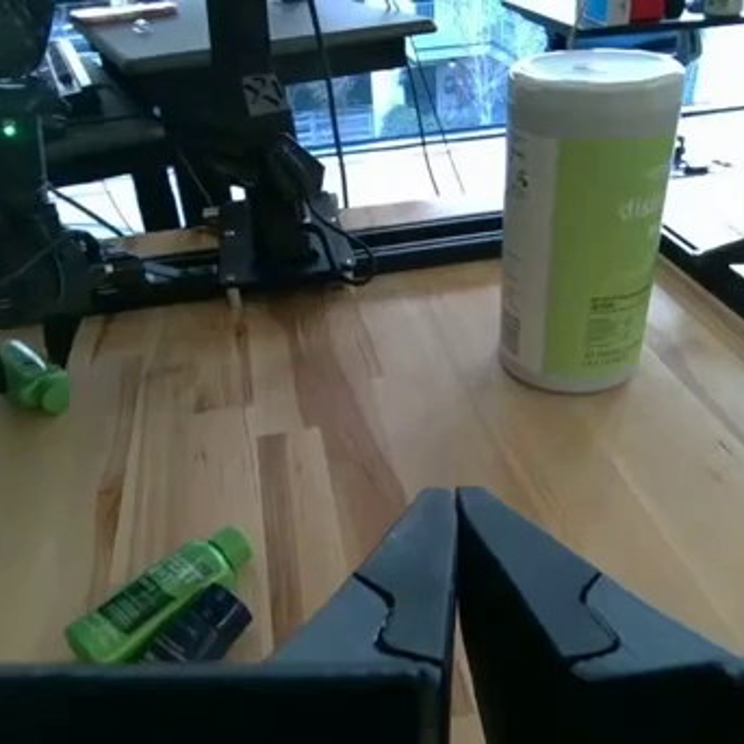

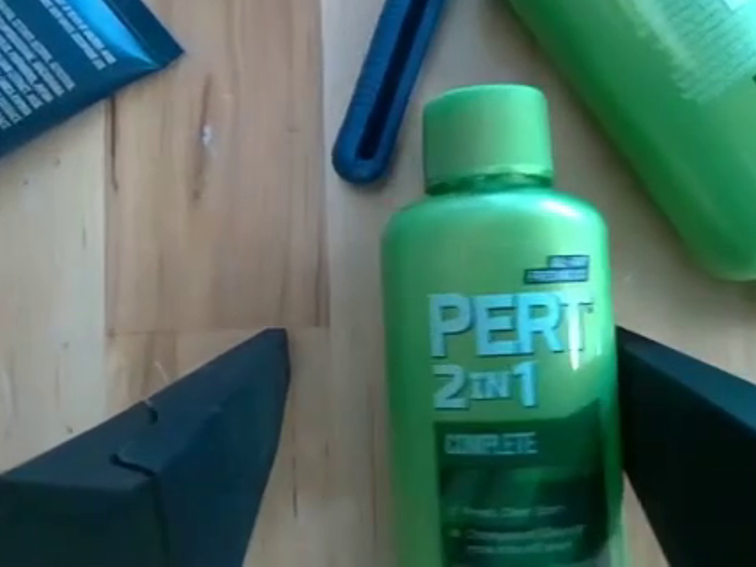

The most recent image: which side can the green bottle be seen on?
right
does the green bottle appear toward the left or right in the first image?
left
